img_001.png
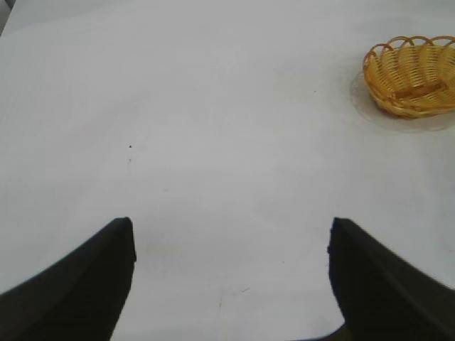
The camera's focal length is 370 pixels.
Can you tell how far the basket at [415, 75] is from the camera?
Approx. 46.9 centimetres
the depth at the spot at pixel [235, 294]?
Approx. 33.6 centimetres
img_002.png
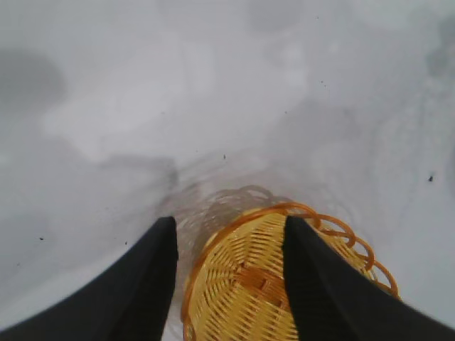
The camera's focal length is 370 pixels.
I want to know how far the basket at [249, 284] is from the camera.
Approx. 24.3 centimetres
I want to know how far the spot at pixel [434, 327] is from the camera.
Approx. 6.4 centimetres
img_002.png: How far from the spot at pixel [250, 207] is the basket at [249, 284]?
Approx. 5.5 centimetres
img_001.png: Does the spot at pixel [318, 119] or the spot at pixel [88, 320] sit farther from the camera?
The spot at pixel [318, 119]
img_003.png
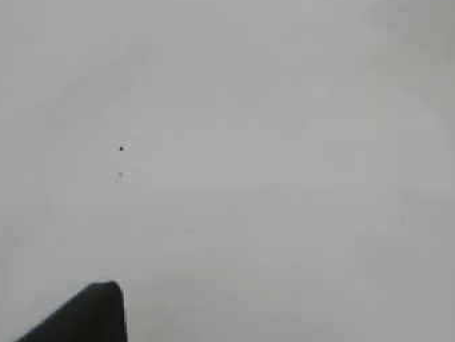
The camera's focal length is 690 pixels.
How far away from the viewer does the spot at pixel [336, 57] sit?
Approx. 47.0 centimetres
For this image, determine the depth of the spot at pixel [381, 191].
Approx. 40.4 centimetres
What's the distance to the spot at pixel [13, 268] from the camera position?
Approx. 39.7 centimetres
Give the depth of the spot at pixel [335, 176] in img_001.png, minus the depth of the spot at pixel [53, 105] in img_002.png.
19.6 centimetres
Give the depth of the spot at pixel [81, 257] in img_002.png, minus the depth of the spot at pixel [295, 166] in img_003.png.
-19.3 centimetres
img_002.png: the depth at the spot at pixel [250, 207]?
Approx. 27.0 centimetres
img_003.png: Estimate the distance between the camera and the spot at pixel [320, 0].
Approx. 50.3 centimetres
